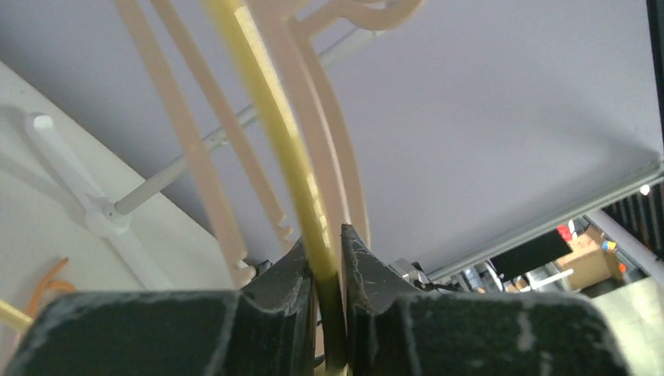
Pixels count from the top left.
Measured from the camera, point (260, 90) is 8.2 cm away.
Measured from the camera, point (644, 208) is 355.7 cm away.
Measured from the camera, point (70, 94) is 60.2 cm away.
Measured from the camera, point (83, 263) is 47.4 cm away.
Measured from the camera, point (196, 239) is 69.0 cm away.
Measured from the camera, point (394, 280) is 8.3 cm away.
